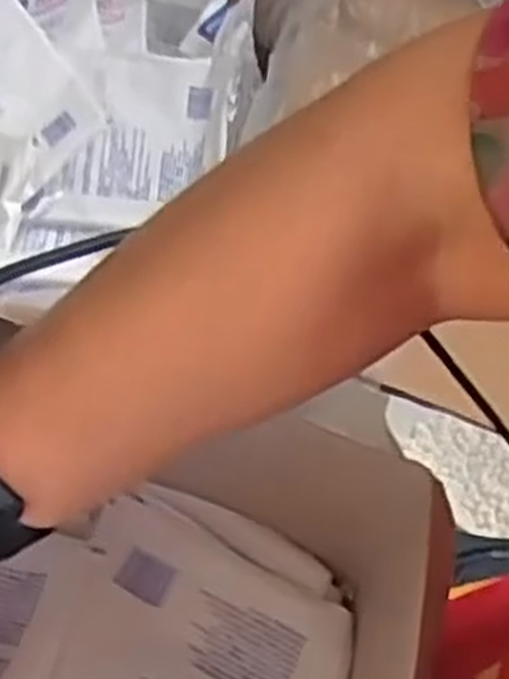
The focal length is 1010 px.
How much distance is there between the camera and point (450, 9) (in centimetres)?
72.6

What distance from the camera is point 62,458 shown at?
11.97 inches

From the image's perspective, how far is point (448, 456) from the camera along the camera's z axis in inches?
38.77

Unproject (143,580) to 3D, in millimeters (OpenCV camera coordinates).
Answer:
(-48, 105, 436)

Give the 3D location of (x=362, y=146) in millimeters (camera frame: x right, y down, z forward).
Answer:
(27, -49, 259)

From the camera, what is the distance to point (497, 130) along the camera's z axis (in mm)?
243

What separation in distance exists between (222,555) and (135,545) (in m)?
0.04

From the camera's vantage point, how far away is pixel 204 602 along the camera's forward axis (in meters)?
0.43

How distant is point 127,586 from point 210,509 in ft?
0.16

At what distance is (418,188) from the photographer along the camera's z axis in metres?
0.26

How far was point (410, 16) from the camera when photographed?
0.74m

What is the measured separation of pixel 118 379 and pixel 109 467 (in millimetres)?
30

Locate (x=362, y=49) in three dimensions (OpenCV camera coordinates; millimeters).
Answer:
(76, -207, 726)

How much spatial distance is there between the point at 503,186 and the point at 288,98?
0.48 metres

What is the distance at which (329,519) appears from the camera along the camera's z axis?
439mm

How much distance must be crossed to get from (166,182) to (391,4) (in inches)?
8.28

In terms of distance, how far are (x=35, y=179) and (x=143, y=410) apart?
17.41 inches

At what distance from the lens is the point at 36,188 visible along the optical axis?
0.70 meters
